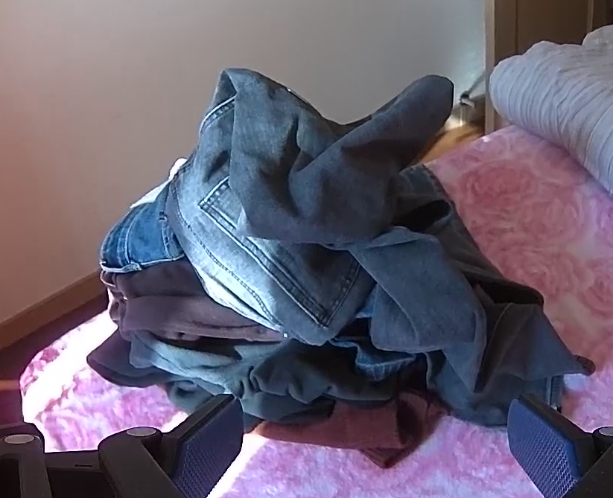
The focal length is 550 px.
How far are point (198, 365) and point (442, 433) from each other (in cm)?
25.5

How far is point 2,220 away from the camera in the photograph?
1.12 metres

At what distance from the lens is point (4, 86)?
96.7 centimetres

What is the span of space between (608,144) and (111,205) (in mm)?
1066

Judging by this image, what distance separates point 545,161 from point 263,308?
556mm

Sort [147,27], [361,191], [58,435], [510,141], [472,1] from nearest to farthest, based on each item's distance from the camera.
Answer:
[361,191] < [58,435] < [510,141] < [147,27] < [472,1]

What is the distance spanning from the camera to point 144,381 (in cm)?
55.0

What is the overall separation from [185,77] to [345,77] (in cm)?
43.5

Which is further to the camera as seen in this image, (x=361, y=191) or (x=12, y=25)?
(x=12, y=25)

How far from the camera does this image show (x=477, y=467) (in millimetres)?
496

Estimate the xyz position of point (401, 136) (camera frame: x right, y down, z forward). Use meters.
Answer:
(0.077, -0.092, 0.437)

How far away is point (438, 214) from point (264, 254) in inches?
6.35

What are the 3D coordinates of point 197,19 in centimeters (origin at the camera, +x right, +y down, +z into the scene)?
(-24.4, -50.0, 111.7)

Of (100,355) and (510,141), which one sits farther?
(510,141)

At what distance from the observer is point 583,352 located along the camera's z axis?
56.2cm

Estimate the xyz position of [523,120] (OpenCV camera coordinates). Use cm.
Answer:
(35.0, -21.2, 83.4)

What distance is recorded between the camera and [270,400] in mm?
501

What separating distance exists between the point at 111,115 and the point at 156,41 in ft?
0.62

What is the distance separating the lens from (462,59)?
5.096ft

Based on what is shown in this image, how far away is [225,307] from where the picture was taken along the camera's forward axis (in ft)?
1.63

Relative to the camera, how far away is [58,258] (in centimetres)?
124.6

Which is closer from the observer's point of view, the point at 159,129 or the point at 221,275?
the point at 221,275

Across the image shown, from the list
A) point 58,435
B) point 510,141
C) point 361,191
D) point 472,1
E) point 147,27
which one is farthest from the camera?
point 472,1
